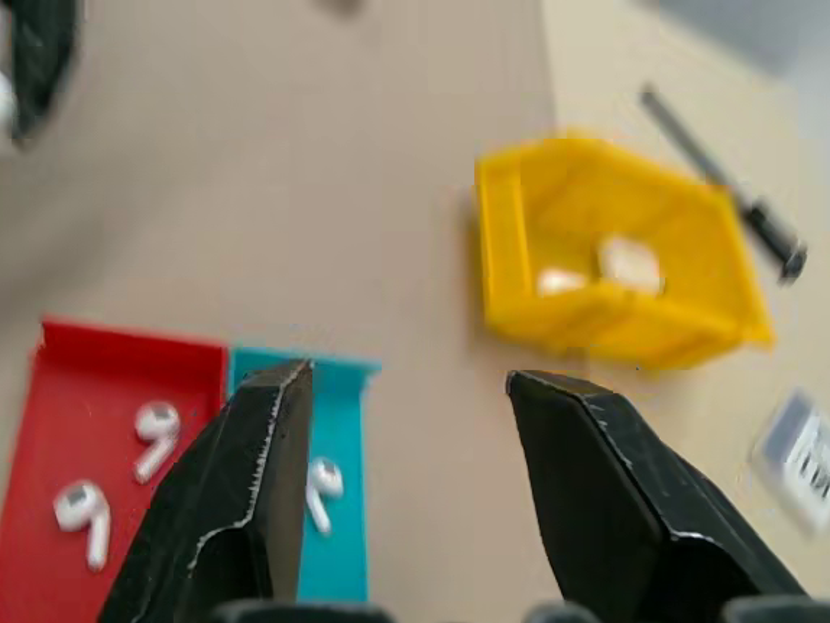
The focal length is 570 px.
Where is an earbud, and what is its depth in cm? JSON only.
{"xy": [81, 506], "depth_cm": 21.4}
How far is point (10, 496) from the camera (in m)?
0.209
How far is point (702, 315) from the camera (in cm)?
31.7
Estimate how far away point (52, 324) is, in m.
0.225
